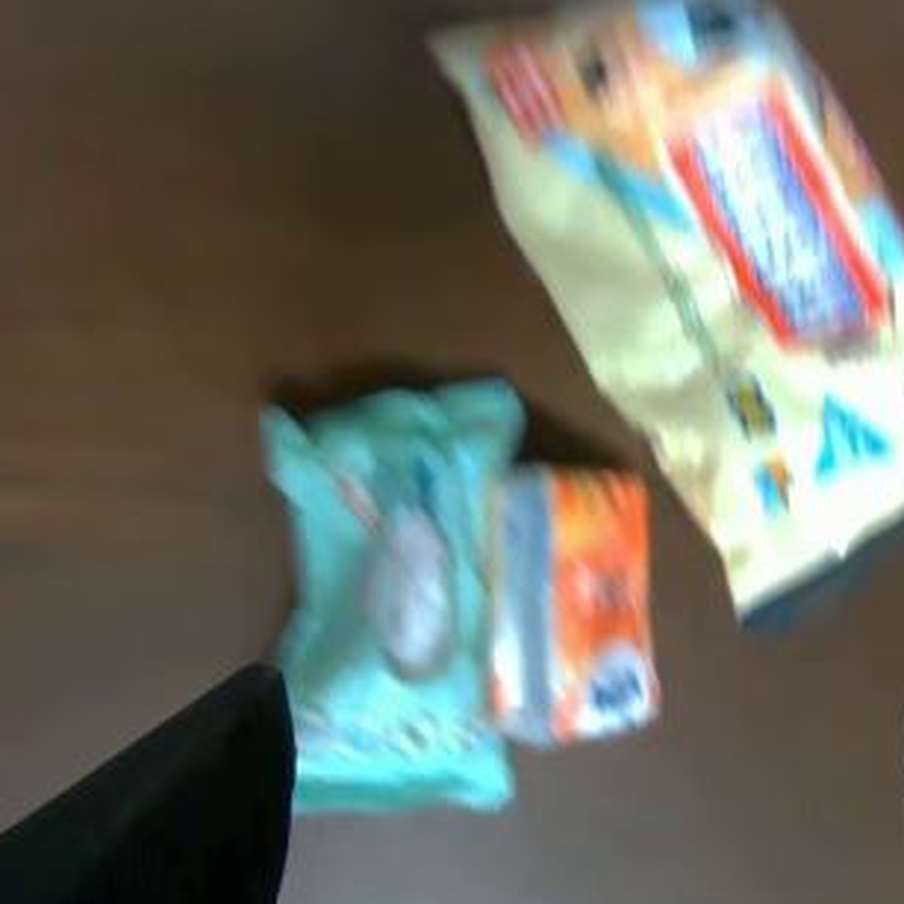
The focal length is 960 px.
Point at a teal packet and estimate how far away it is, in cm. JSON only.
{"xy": [390, 469], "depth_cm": 27.1}
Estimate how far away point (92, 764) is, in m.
0.267
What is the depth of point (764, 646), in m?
0.328
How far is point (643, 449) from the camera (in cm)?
32.8
